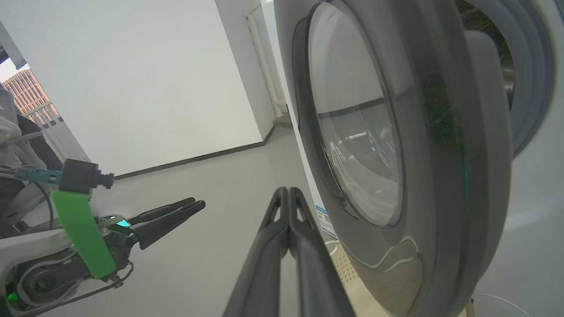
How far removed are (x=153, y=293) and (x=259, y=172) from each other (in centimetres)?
73.4

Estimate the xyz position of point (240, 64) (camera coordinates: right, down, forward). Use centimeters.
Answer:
(-28.6, -64.2, 145.9)

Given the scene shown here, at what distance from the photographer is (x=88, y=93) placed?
1637mm

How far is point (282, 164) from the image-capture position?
1258mm

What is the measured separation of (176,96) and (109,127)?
0.678 meters

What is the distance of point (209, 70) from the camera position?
4.963ft

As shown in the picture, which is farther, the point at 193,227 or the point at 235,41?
the point at 235,41

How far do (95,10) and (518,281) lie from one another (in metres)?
2.212

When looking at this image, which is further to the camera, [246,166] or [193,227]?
[246,166]

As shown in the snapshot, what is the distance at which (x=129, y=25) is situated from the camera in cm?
141.3

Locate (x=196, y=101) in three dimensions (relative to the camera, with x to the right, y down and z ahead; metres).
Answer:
(-0.648, -0.430, 1.616)

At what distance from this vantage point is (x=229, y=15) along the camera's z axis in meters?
1.398

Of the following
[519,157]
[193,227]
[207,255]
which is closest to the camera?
[519,157]

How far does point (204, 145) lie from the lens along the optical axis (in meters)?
1.754

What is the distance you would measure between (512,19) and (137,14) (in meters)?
1.914

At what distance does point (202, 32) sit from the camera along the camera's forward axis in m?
1.417

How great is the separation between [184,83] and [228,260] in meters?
1.353

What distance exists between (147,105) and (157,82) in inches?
8.18

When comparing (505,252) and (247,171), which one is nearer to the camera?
(505,252)

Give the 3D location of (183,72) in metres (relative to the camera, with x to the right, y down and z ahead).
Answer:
(-0.720, -0.627, 1.539)

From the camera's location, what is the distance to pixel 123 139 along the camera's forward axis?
1.778 metres

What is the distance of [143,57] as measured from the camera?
1.511m

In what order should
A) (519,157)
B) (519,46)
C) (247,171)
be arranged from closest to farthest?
1. (519,46)
2. (519,157)
3. (247,171)
